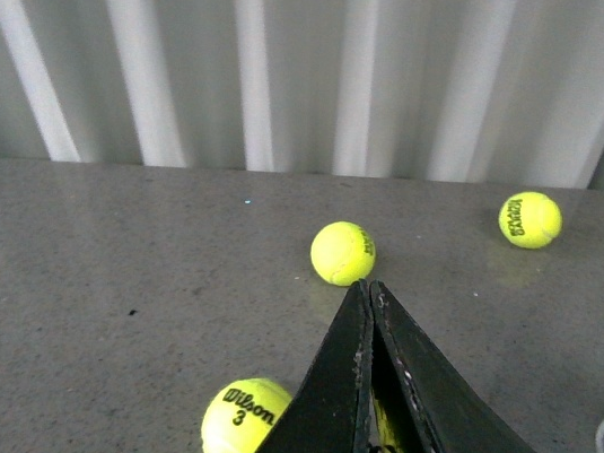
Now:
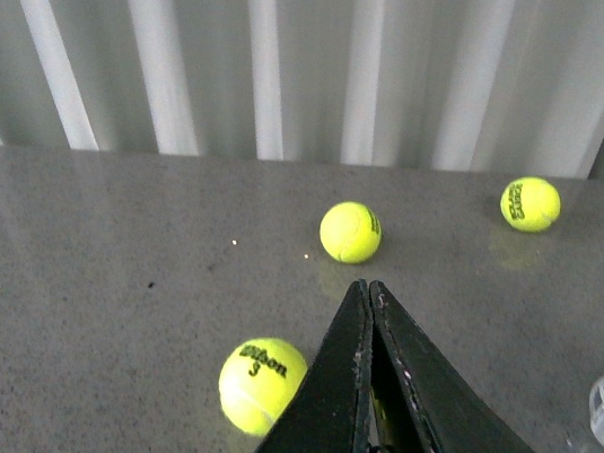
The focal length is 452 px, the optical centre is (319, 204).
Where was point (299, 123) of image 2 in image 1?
[290, 133]
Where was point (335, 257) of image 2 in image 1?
[327, 279]
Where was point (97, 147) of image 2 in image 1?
[79, 159]
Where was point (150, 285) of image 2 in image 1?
[132, 312]
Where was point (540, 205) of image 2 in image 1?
[540, 221]
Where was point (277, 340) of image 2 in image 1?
[264, 380]
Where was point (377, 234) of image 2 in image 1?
[371, 255]
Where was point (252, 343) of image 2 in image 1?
[237, 386]
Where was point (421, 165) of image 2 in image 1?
[416, 176]
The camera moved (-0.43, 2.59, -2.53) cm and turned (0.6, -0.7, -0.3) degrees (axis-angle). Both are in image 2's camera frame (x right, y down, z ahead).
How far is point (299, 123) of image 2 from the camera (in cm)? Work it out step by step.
In image 1: (290, 133)
Lens distortion: small
With the camera's turn undone = (290, 133) rotated by (-0.6, 0.7, 0.3) degrees = (296, 138)
Disparity in y = 138 - 123 = 15 px
Pixels from centre = 138 - 204 = -66 px
Depth = (focal length * move down - pixels from centre * move ahead) / disparity = (452 * 2.59 - (-66) * (-2.53)) / 15 = (1170.68 - 166.98) / 15 = 1003.7 / 15 = 66.9 cm
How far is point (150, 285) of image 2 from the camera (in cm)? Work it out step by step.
In image 1: (132, 312)
Lens distortion: small
With the camera's turn undone = (132, 312) rotated by (-0.6, 0.7, 0.3) degrees = (137, 316)
Disparity in y = 316 - 285 = 31 px
Pixels from centre = 316 - 204 = 112 px
Depth = (focal length * move down - pixels from centre * move ahead) / disparity = (452 * 2.59 - 112 * (-2.53)) / 31 = (1170.68 - (-283.36)) / 31 = 1454.04 / 31 = 46.9 cm
